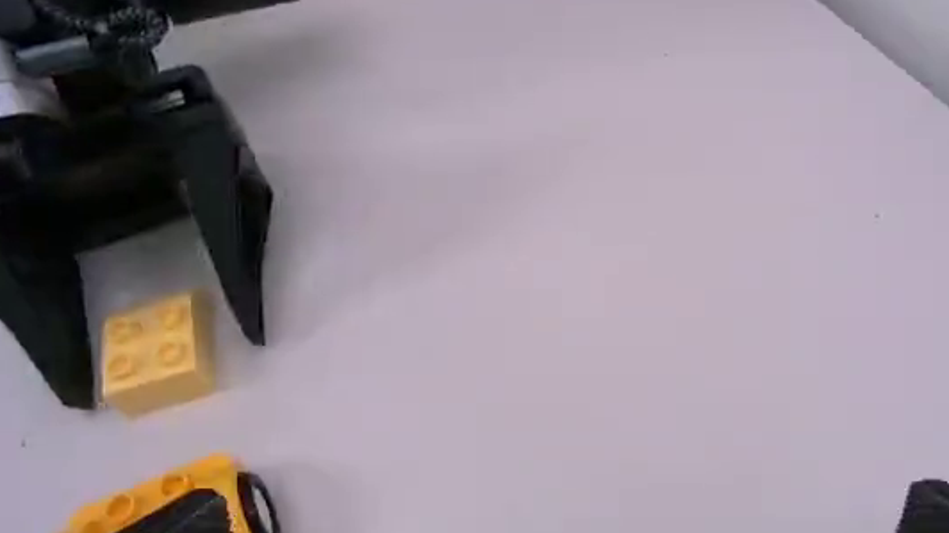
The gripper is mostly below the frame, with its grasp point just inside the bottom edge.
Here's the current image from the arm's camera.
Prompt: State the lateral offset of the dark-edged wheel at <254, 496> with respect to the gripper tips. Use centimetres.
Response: 9.8 centimetres to the left.

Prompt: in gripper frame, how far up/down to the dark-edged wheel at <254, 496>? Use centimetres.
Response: 8.7 centimetres down.

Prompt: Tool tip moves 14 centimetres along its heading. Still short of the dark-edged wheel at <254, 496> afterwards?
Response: No.

